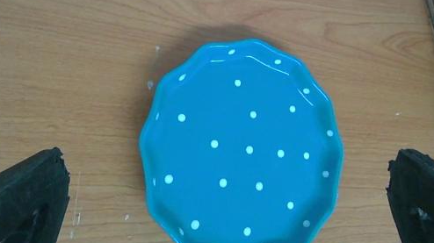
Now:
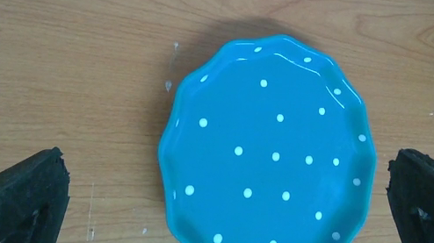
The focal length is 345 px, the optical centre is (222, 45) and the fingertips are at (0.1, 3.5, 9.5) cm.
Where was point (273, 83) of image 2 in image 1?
[247, 83]
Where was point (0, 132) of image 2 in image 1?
out of view
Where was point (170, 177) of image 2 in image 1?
[151, 167]
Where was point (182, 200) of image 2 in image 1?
[162, 188]
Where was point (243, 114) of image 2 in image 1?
[219, 110]
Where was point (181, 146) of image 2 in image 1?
[161, 139]
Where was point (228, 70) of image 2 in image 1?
[205, 71]
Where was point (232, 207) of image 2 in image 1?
[208, 195]
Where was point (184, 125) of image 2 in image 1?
[163, 120]
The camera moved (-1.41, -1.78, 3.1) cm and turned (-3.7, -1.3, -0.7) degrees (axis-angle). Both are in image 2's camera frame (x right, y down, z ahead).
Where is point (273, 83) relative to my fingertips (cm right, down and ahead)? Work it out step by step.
Match in image 1: (247, 83)
Lens distortion: small
Without the rotation = (247, 83) rotated by (3.7, 1.3, 0.7) degrees = (254, 61)
Parallax in y = 61 - 83 = -22 px
Pixels from centre = 61 - 45 = 16 px
Depth = (focal length · move down - pixels from centre · move ahead) / parallax = (345 · (-1.78) - 16 · 3.1) / (-22) = (-614.1 - 49.6) / (-22) = -663.7 / (-22) = 30.2 cm
Right of the camera = (x - centre x) · depth / focal length = (273 - 222) · 30.2 / 345 = 4.5 cm
Down from the camera = (y - centre y) · depth / focal length = (83 - 45) · 30.2 / 345 = 3.3 cm
Offset = (right, down, depth) - fingertips = (4.5, 3.3, 30.2) - (0.1, 3.5, 9.5) = (4.4, -0.2, 20.7) cm
Between the fingers? no
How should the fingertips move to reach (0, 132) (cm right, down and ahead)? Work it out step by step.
Match in image 1: out of view, so can't triangulate
Estimated depth ≈ 22.7 cm
Right of the camera ≈ -14.8 cm
Down from the camera ≈ 5.8 cm
Offset = (right, down, depth) - fingertips = (-14.8, 5.8, 22.7) - (0.1, 3.5, 9.5) = (-14.9, 2.3, 13.2) cm
Between the fingers? no
